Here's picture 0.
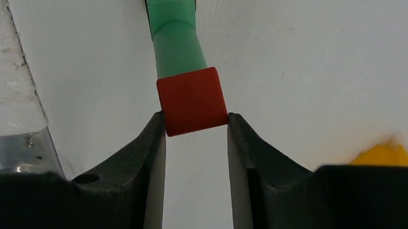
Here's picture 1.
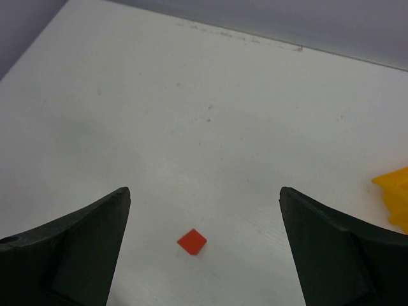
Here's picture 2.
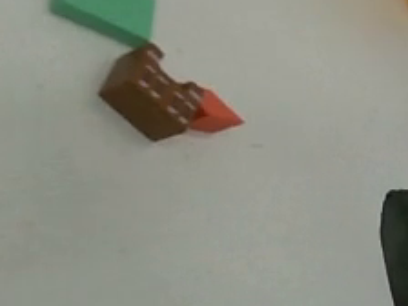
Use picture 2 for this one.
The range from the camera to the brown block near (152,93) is 38 centimeters.
